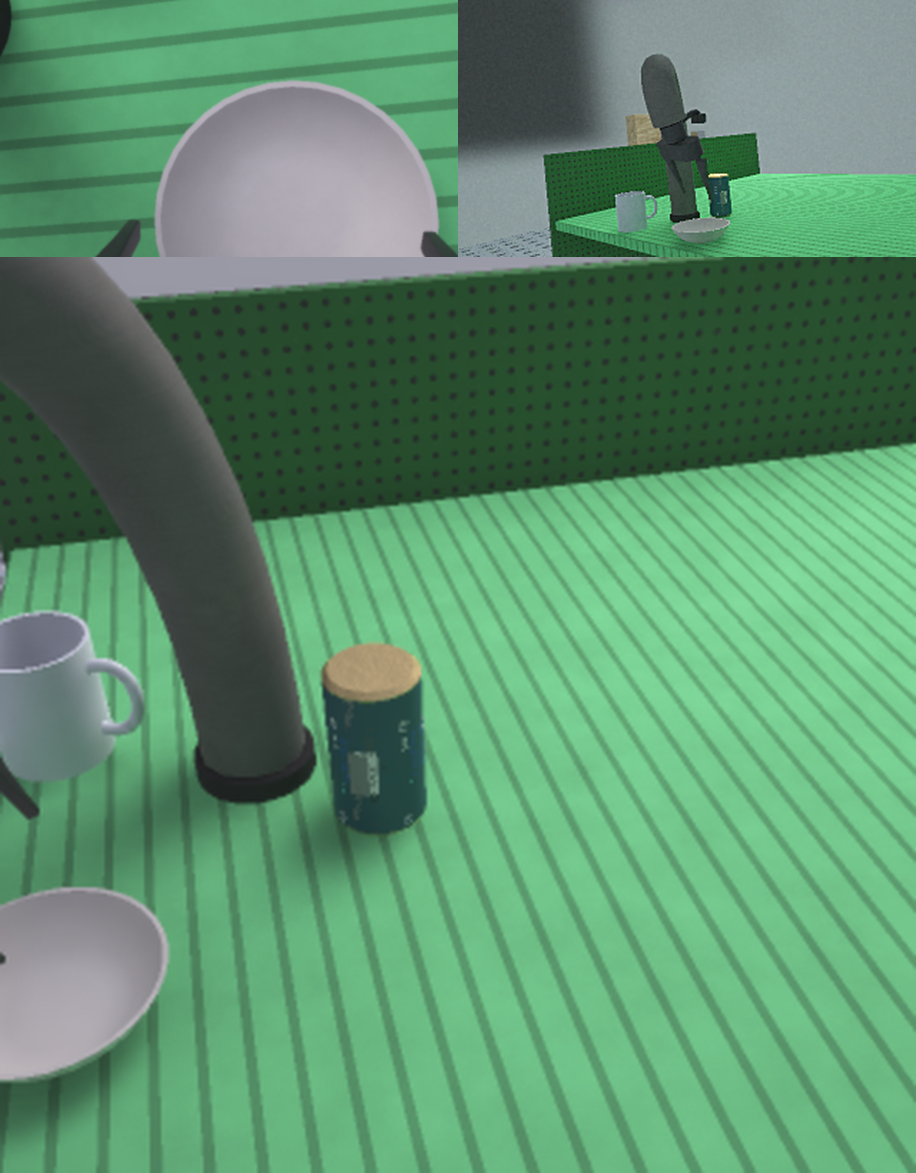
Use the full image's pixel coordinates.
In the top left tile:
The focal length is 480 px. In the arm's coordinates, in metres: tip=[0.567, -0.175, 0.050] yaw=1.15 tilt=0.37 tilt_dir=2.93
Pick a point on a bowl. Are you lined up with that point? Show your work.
Bowl: pixel (295, 222)
Where the gripper would land: (284, 211)
Error right in the image ≈ 0.006 m
Error up in the image ≈ -0.006 m
Image right, in the arm's axes = (cos(yaw), sin(yaw)) = (cos(1.15), sin(1.15)) = (0.408, 0.913)
Image up, in the arm's axes = (-sin(yaw), cos(yaw)) = (-0.913, 0.408)
Move = error right × image right + error up × image up = 0.006 × (0.408, 0.913) + (-0.006) × (-0.913, 0.408) = (0.008, 0.003) m
New position = tip + move = (0.567, -0.175) + (0.008, 0.003) = (0.575, -0.172) m
Distance to move = √(0.008² + 0.003²) = 0.009 m
Lined up (within 0.02 m)? 0.009 < 0.02, so yes
